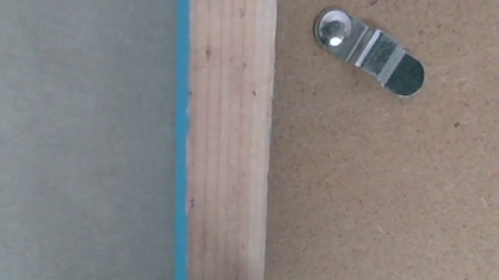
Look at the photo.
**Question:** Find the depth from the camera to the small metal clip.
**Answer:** Approx. 9.1 cm.

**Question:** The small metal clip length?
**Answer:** Approx. 2.6 cm.

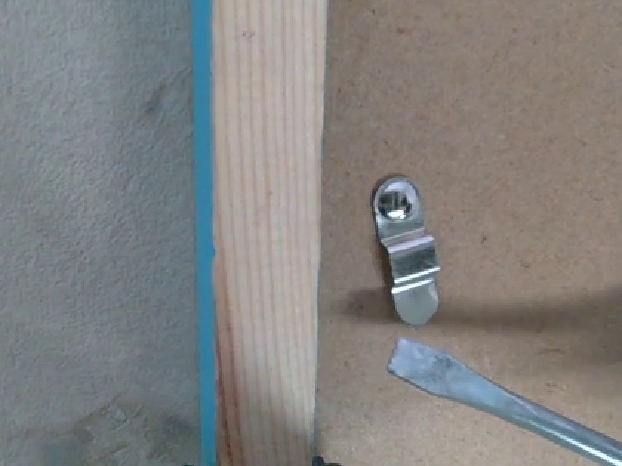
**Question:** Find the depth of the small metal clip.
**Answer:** Approx. 8.8 cm.

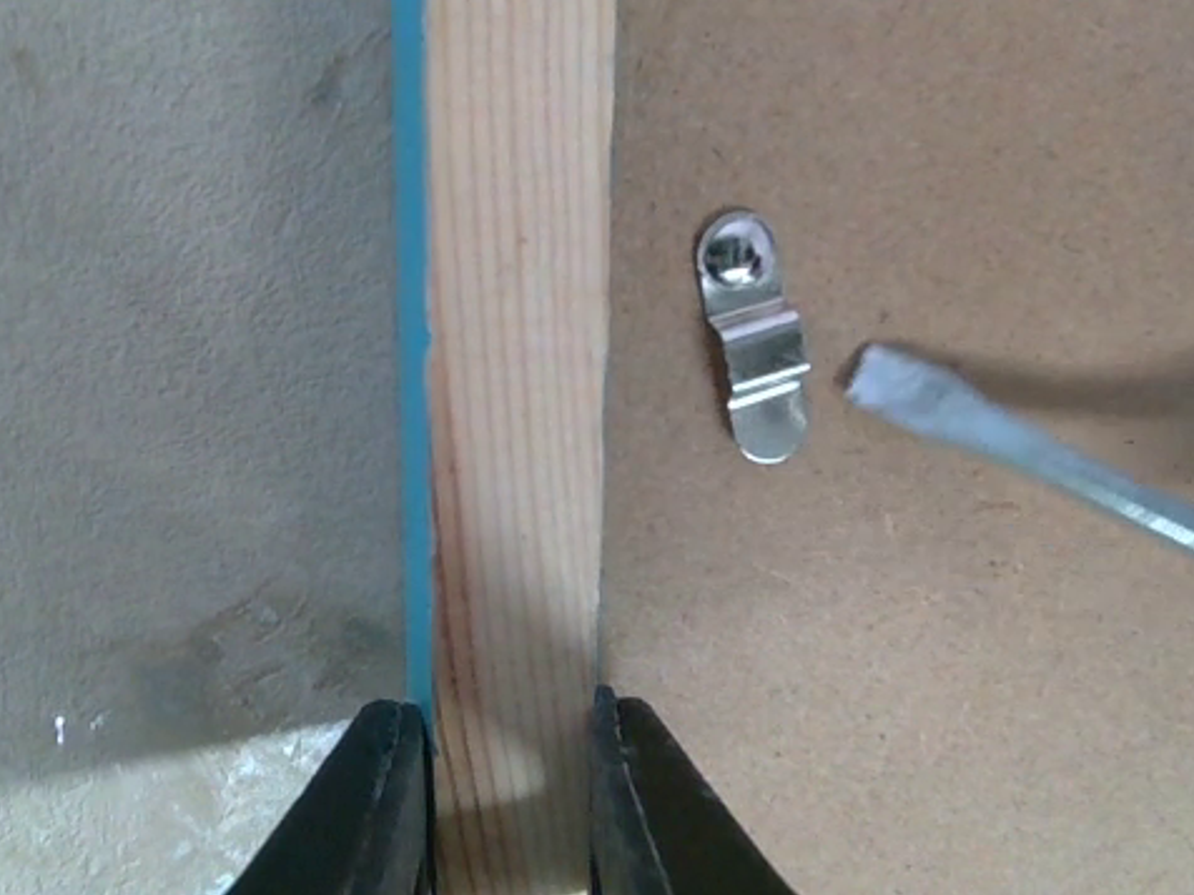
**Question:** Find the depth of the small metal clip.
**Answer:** Approx. 9.0 cm.

